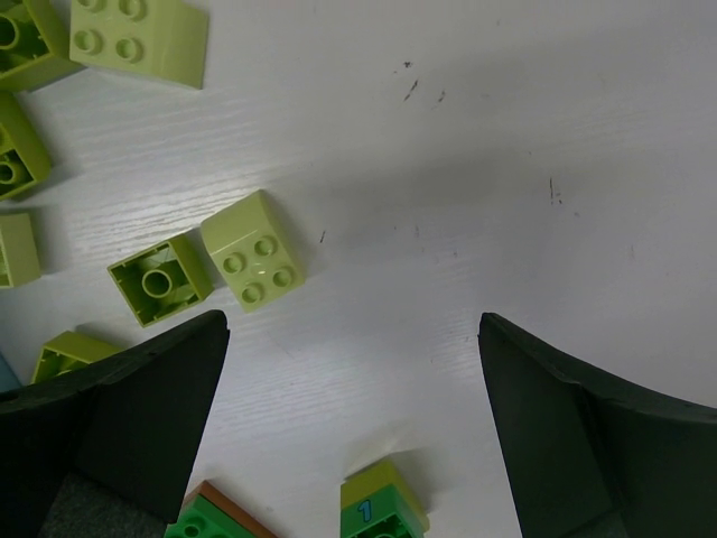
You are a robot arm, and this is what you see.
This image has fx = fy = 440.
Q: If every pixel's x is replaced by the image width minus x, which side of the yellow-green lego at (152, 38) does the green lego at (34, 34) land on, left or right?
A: Right.
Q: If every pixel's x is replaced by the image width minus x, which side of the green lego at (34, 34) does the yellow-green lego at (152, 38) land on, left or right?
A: Left.
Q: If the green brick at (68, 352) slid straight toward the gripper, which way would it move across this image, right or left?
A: Right.
